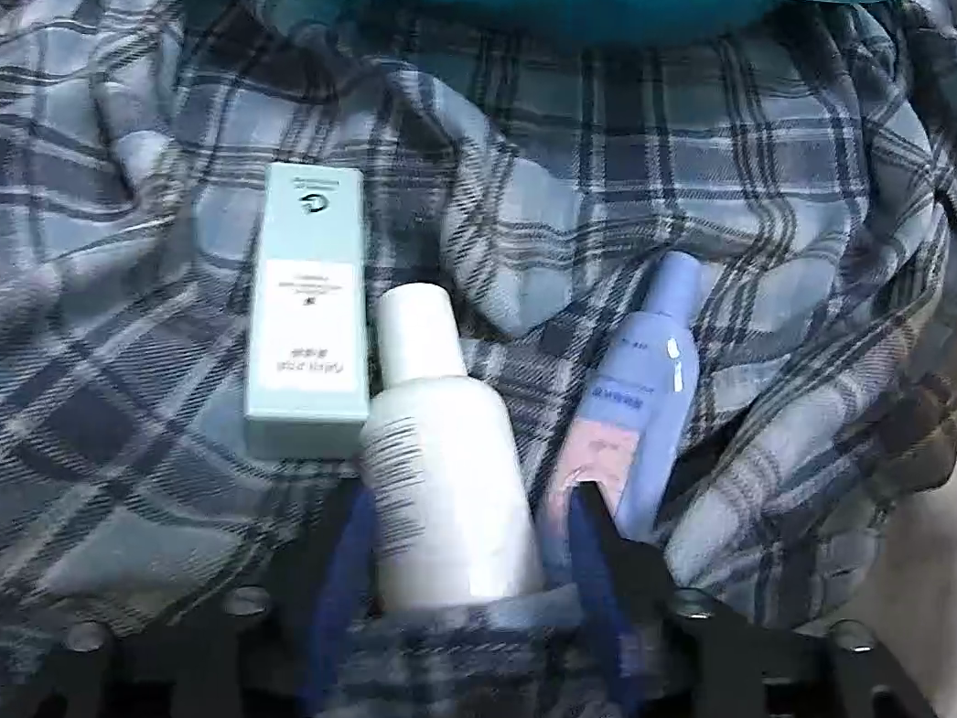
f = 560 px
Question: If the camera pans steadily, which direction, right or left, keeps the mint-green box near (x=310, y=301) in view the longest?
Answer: Left

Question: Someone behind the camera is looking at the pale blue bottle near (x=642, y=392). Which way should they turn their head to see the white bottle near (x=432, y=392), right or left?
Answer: Left

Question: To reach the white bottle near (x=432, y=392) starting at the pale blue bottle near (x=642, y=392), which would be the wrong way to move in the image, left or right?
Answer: Right

